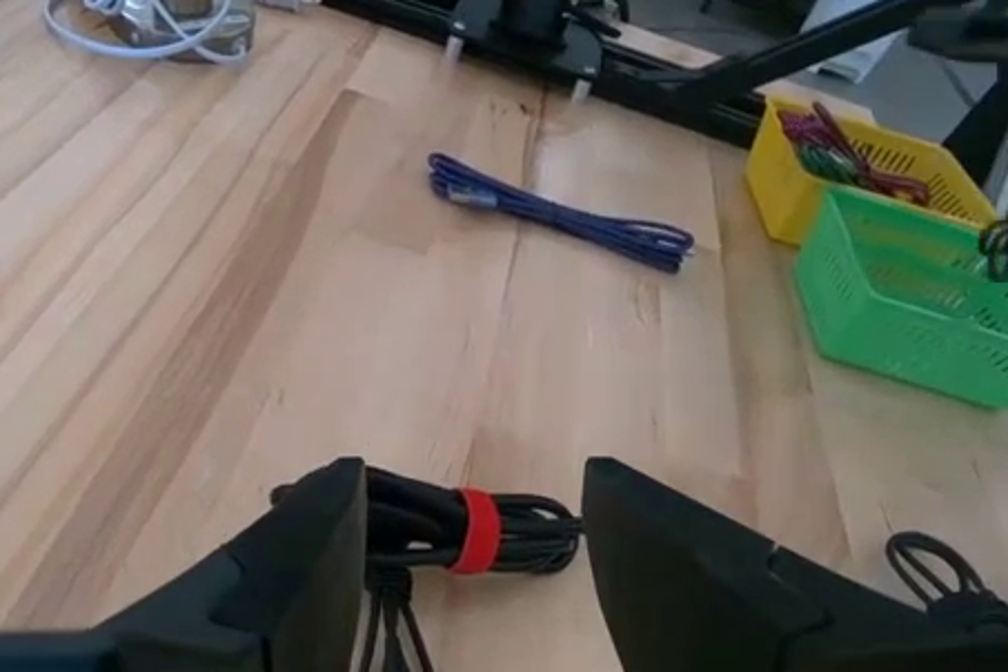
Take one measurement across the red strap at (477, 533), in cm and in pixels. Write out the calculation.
Physical size ~ 2.8 cm
Endpoints: (472, 573), (483, 493)
Size in pixels = sqrt((483 - 472)**2 + (573 - 493)**2) = 81 px
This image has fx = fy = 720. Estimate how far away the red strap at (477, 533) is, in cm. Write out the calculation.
Distance from the camera = focal length * physical size / size in pixels = 720 * 2.8 / 81 = 24.9 cm
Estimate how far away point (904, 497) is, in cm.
36.9
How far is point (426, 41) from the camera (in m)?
0.583
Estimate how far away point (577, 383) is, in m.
0.366
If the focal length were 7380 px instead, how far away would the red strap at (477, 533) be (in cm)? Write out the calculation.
Distance from the camera = focal length * physical size / size in pixels = 7380 * 2.8 / 81 = 255.1 cm
